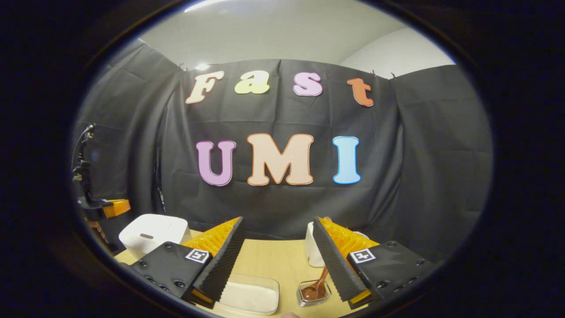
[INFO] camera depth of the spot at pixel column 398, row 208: 27.3 inches
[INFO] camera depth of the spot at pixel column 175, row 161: 27.8 inches
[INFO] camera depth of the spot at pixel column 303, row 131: 31.8 inches
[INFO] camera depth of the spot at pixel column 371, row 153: 31.3 inches
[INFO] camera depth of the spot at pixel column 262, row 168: 30.4 inches
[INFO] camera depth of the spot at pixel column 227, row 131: 29.3 inches
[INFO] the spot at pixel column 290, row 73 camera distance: 33.0 inches
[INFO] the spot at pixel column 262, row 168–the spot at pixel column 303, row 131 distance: 13.2 inches
